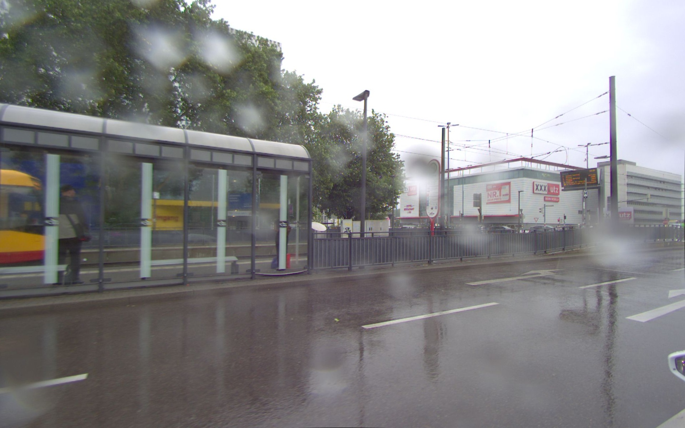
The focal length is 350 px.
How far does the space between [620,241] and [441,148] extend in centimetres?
1386

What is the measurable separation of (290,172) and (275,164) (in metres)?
1.31

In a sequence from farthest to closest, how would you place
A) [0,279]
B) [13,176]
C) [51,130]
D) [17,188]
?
1. [17,188]
2. [13,176]
3. [0,279]
4. [51,130]

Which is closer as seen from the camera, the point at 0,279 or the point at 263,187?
the point at 0,279

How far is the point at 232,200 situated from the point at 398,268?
88.8 feet

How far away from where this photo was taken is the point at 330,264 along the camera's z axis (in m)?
8.70

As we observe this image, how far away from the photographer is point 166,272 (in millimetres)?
8092

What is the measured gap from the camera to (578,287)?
25.5 ft

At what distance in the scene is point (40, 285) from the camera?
19.0 ft

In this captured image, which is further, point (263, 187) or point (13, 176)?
point (263, 187)

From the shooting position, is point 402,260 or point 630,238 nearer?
point 402,260

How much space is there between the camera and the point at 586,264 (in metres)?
16.1

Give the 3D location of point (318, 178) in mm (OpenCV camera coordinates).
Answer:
(-2959, -4192, 39684)

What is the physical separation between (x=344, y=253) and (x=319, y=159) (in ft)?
97.7

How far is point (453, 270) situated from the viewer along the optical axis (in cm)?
980

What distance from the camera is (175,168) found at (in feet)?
27.8

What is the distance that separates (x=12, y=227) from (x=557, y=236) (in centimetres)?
1925

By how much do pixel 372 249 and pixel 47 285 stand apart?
6.67 m

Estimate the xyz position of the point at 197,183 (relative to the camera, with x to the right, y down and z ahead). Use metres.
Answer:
(-3.04, -0.65, 7.20)

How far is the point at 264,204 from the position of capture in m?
57.3

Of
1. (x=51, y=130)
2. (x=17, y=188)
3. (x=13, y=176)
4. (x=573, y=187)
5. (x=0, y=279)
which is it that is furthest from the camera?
(x=573, y=187)

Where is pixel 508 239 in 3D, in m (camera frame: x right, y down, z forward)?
(5.93, 0.79, 12.75)

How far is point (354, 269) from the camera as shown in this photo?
8.87 metres
